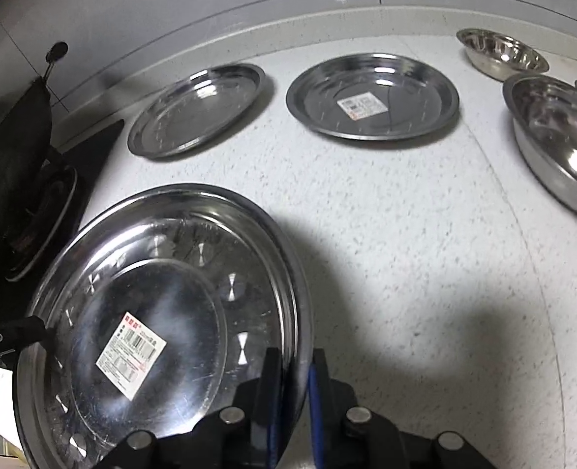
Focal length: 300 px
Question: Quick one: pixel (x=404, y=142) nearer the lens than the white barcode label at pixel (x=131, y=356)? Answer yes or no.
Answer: No.

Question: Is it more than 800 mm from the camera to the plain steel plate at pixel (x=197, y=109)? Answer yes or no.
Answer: No.

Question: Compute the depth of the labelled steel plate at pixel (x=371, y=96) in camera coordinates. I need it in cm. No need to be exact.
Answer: ~29 cm.

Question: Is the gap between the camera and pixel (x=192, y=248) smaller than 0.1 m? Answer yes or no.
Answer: No.

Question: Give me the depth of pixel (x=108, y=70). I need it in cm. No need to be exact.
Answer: ~41 cm.

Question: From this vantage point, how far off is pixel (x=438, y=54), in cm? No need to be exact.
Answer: ~32 cm.

